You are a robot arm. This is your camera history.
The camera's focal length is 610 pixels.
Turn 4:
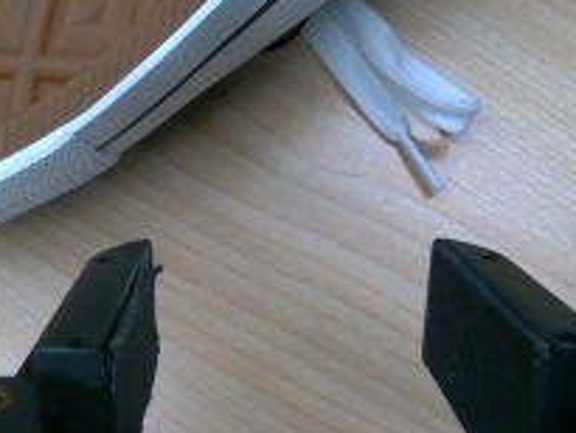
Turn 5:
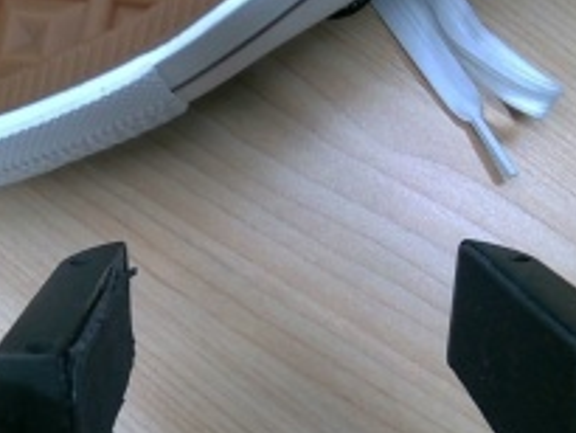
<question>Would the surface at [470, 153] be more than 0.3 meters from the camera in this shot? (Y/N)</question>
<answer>N.</answer>
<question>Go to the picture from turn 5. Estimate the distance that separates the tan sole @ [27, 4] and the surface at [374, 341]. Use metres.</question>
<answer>Approx. 0.114 meters.</answer>
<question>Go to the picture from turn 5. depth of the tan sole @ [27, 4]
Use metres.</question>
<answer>Approx. 0.116 meters.</answer>
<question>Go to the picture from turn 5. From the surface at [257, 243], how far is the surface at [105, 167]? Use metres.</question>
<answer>Approx. 0.046 meters.</answer>
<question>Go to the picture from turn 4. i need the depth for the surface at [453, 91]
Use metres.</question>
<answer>Approx. 0.185 meters.</answer>
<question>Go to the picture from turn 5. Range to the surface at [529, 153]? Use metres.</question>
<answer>Approx. 0.182 meters.</answer>
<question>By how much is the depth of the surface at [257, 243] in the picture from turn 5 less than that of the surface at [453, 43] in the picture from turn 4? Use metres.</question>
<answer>0.037 meters.</answer>
